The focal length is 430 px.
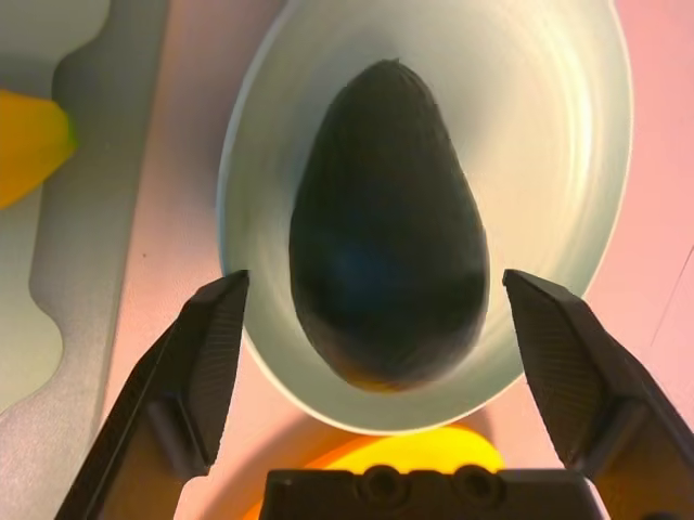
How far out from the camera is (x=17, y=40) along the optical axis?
0.341 feet

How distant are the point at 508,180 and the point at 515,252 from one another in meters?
0.037

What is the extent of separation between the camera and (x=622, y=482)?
80 millimetres

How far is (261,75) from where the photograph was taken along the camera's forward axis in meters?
0.133

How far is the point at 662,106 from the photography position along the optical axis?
23.2cm

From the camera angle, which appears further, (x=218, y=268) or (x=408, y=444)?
(x=408, y=444)

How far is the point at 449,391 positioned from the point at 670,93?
0.205 metres

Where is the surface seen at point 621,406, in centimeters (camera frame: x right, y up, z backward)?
(5.1, -2.7, -7.6)

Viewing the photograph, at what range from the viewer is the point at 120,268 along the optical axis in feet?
0.431

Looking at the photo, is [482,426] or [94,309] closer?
[94,309]

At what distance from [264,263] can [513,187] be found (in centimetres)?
11.9

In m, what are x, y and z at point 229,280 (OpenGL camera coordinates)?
(-0.031, -0.006, -0.117)

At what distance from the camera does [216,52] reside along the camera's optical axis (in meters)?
0.126

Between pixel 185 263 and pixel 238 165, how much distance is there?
1.45 inches

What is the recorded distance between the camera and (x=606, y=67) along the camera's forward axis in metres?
0.187

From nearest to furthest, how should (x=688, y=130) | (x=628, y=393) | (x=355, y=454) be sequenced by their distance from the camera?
(x=628, y=393) → (x=355, y=454) → (x=688, y=130)

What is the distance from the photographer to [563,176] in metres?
0.205
